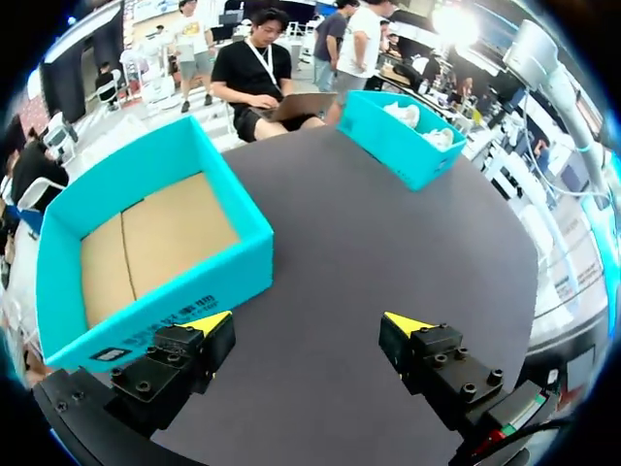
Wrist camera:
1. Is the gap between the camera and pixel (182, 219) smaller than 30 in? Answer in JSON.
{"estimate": true}
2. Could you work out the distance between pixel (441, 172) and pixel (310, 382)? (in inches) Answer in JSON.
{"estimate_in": 27}
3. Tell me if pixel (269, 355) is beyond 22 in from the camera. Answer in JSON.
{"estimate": false}
